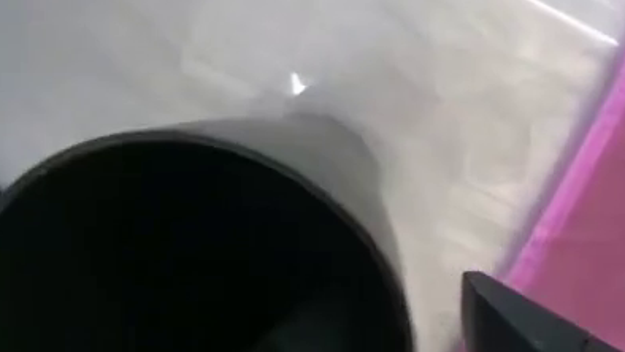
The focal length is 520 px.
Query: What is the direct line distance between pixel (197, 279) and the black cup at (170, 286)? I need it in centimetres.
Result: 1.3 centimetres
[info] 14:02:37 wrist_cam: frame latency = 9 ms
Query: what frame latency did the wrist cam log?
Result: 9 ms
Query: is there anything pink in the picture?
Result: yes, there is
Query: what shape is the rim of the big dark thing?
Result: round
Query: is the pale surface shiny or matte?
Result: shiny
